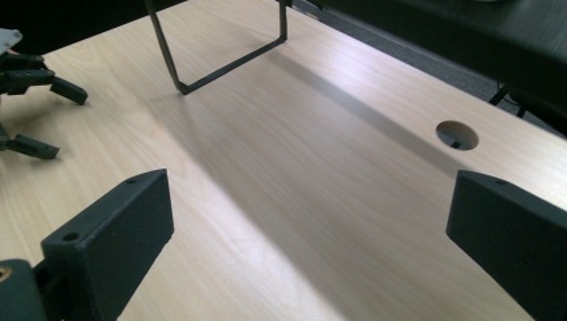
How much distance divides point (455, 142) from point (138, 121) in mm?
404

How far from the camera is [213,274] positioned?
0.826ft

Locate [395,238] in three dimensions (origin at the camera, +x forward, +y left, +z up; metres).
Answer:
(0.275, -0.106, -0.074)

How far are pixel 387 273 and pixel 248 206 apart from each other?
0.143m

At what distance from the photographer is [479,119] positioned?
1.212ft

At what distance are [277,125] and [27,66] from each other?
31.5 cm

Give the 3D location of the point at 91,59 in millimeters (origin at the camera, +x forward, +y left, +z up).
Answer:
(462, 307, 161)

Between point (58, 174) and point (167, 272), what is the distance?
18.2 centimetres

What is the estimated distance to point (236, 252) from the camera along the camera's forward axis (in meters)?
0.265

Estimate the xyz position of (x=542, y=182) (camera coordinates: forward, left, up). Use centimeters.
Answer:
(30.8, -27.7, -2.4)

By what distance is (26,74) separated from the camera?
34.6 cm

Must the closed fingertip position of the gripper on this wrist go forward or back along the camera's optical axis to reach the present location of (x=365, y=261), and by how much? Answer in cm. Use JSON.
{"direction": "forward", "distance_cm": 14.9}

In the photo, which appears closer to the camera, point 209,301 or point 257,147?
point 209,301

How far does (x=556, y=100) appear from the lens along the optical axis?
102mm

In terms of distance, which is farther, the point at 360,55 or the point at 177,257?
the point at 360,55

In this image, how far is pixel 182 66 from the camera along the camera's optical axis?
1.483 feet

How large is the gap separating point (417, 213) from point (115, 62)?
1.584 ft

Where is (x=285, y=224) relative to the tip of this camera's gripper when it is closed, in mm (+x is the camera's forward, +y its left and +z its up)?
(172, 7, -56)

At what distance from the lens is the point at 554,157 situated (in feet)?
1.081

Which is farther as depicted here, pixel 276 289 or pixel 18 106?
pixel 18 106

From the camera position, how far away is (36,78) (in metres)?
0.352

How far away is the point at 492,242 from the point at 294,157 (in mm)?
265

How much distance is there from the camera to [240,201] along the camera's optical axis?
29.9cm

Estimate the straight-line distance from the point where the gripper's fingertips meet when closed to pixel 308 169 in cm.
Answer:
21.6

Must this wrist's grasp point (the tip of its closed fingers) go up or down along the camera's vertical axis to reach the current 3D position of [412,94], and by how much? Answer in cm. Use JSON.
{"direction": "up", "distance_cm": 9.8}
